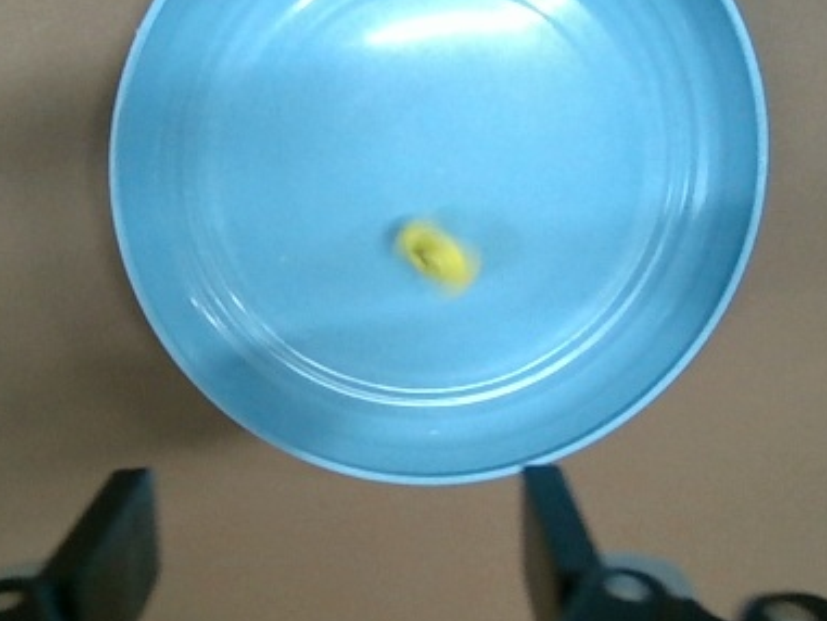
Input: Estimate the sideways and vertical offset of the blue plate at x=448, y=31 from the gripper's line of sight. Answer in a sentence.
Output: Adjust 29 mm to the right and 96 mm up.
Input: Along the gripper's forward direction, how far do the fingertips have left to the blue plate? Tell me briefly.
Output: Approximately 108 mm.
